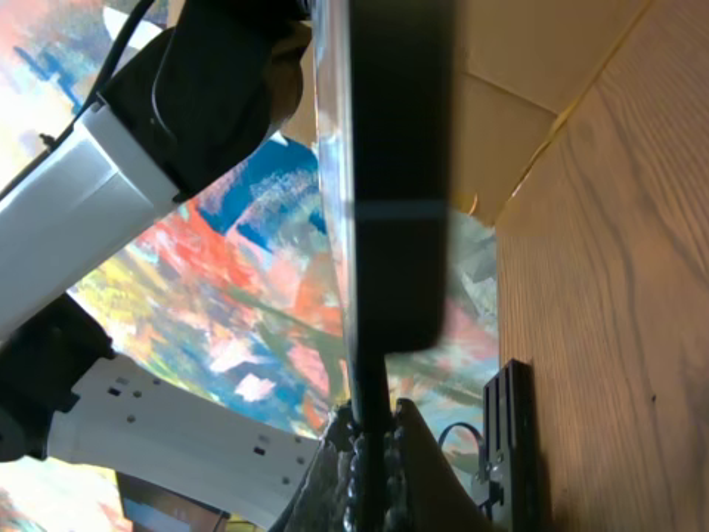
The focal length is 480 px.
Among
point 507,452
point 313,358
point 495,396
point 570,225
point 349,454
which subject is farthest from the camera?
point 313,358

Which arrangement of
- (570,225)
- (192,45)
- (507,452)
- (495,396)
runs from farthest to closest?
(570,225) → (495,396) → (507,452) → (192,45)

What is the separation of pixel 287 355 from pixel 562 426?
836mm

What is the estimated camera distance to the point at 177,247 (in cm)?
103.6

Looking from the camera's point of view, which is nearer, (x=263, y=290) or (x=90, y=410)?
(x=90, y=410)

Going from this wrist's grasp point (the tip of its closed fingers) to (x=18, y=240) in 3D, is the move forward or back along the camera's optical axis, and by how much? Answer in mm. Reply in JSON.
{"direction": "forward", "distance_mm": 138}

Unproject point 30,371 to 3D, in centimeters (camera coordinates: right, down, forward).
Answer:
(-19.7, 6.4, 29.3)

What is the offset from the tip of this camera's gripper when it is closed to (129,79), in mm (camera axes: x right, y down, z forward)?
(-90, -108, 93)

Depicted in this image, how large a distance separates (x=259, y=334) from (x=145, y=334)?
33.3cm

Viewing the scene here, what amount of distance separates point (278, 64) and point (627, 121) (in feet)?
1.46

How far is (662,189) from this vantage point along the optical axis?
39.7 cm

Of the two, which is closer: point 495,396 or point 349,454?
point 349,454

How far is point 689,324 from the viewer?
31.3 centimetres

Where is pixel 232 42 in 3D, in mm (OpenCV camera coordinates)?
(-45, -84, 179)

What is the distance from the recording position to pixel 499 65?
2.142ft

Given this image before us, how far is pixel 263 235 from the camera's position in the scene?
0.96 meters

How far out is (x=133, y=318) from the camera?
4.007ft

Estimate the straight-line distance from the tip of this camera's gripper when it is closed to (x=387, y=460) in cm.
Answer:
2.4

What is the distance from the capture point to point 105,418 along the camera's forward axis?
29.7 centimetres

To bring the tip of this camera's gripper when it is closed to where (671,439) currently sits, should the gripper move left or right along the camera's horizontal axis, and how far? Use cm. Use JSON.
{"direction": "right", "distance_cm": 19.5}

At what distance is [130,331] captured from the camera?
4.118ft

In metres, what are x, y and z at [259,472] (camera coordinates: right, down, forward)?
(-0.061, 0.132, 0.307)

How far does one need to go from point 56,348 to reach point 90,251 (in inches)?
4.49

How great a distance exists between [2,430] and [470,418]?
41.18 inches

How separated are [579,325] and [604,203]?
13.4 cm

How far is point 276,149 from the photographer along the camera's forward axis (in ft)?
2.76

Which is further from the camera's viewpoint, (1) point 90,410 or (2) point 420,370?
(2) point 420,370
